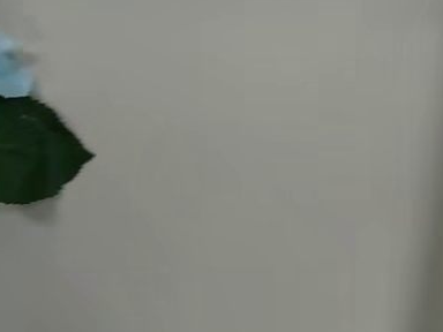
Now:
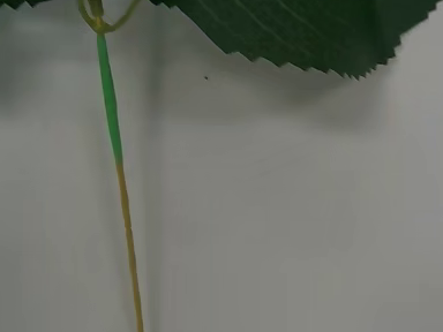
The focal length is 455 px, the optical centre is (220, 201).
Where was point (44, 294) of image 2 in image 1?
out of view
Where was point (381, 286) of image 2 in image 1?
[55, 300]
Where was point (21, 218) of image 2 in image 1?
out of view
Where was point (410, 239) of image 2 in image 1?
[67, 278]
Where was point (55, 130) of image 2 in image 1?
out of view
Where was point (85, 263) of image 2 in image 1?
out of view
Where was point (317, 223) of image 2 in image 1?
[29, 264]
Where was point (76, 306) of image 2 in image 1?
out of view
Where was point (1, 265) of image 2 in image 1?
out of view
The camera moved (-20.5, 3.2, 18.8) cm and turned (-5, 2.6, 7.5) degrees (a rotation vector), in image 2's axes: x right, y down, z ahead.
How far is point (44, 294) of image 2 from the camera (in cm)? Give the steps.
Same point in image 1: out of view, so can't triangulate
Depth by eye ≈ 20.6 cm
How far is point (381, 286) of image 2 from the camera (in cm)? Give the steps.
Same point in image 1: (55, 300)
Lens distortion: small
With the camera's turn undone = (55, 300) rotated by (5, -2.6, -7.5) degrees = (46, 282)
Parallax in x = 46 − 381 = -335 px
Pixels from centre = 46 − 220 = -174 px
Depth = (focal length × move right − pixels from centre × move ahead) ÷ parallax = (455 × (-20.5) − (-174) × 18.8) ÷ (-335) = (-9327.5 − (-3271.2)) ÷ (-335) = -6056.3 ÷ (-335) = 18.1 cm
